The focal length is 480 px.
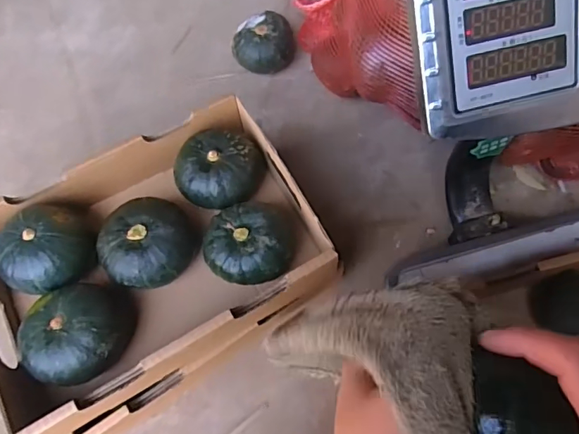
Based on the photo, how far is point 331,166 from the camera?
2.250 feet

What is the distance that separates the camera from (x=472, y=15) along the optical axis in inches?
12.93

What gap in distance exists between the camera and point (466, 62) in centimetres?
33.6

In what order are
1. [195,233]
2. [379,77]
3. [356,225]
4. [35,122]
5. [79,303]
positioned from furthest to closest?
[35,122], [356,225], [379,77], [195,233], [79,303]

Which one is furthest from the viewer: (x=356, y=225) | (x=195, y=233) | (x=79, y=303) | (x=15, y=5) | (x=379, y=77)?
(x=15, y=5)

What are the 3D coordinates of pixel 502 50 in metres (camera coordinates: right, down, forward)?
(0.158, -0.124, 0.340)

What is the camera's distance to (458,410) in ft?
0.667

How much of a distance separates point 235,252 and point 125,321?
0.120m

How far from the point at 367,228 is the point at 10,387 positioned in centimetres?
43.4

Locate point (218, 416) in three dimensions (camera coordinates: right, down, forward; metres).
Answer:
(-0.084, 0.238, 0.585)

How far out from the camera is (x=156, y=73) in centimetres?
75.2

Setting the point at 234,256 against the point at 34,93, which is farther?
the point at 34,93

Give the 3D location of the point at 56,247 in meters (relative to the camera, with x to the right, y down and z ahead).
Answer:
(-0.216, 0.028, 0.459)

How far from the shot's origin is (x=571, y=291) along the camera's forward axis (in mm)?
467

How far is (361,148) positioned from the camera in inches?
27.34

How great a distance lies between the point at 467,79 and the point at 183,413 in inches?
18.89

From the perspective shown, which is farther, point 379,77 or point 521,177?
point 521,177

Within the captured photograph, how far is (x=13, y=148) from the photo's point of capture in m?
0.737

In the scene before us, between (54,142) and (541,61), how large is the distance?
0.674 metres

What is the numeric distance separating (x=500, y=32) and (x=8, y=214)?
0.481m

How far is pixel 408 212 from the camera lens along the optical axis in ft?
2.145

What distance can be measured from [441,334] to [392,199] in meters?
0.457

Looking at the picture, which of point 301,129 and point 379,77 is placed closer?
point 379,77
